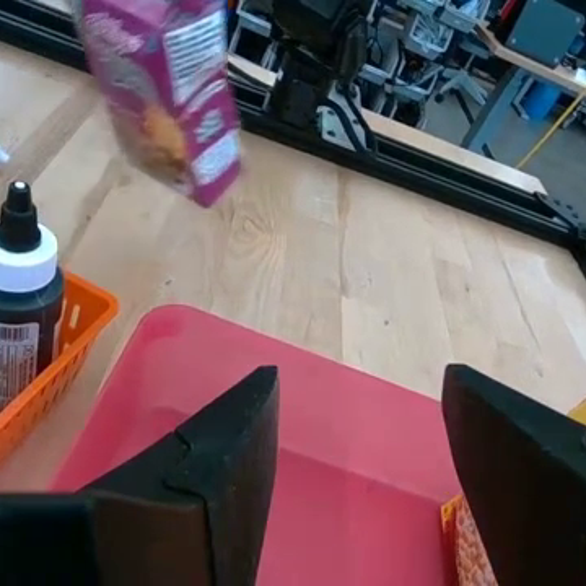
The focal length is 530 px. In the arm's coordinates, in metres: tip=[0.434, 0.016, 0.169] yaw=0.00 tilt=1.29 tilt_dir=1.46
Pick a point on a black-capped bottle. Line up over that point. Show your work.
Black-capped bottle: pixel (13, 318)
Where the gripper would land: below the picture
Gap right in the picture ≈ -0.100 m
Gap up in the picture ≈ 0.078 m
Picture right, in the arm's axes = (cos(yaw), sin(yaw)) = (cos(0.00), sin(0.00)) = (1.000, 0.000)
Picture up, in the arm's axes = (-sin(yaw), cos(yaw)) = (0.000, 1.000)
Move = gap right * picture right + gap up * picture up = -0.100 * (1.000, 0.000) + 0.078 * (0.000, 1.000) = (-0.100, 0.078) m
New position = tip + move = (0.434, 0.016) + (-0.100, 0.078) = (0.334, 0.094) m
Length of the move = sqrt((-0.100)^2 + 0.078^2) = 0.127 m
Lined up to begin with (within 0.02 m)? 0.127 >= 0.02, so no
